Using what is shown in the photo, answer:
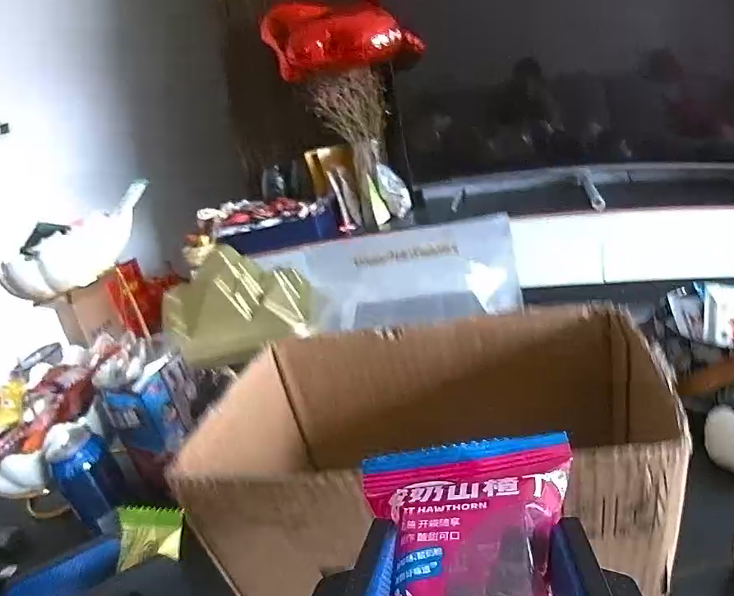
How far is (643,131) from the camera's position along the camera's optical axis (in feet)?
4.436

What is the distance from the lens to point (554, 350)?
298mm

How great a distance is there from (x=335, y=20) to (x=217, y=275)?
1.068m

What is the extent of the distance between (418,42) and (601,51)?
1.809 ft

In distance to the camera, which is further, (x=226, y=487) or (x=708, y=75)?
(x=708, y=75)

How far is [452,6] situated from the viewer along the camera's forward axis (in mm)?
1371

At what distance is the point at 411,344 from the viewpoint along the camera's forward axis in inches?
12.67

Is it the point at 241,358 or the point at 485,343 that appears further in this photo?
the point at 241,358

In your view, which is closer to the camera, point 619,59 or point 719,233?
point 719,233

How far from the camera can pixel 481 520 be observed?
107mm

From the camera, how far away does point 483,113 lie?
149.0 centimetres

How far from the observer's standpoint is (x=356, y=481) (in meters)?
0.186

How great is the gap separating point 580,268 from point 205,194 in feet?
8.923

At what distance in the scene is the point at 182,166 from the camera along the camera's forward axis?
123.66 inches

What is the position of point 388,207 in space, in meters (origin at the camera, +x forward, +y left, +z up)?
(1.567, -0.059, 0.283)

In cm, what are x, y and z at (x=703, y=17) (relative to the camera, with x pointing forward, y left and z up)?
(112.9, -93.4, 93.3)

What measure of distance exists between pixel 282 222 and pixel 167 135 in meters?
2.005

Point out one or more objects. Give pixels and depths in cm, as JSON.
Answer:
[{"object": "box", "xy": [459, 363], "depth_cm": 31.7}, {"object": "green packet", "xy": [145, 529], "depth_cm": 14.4}, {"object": "pink hawthorn snack packet", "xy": [481, 569], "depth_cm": 9.7}, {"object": "TV", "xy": [590, 84], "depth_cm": 135.2}]
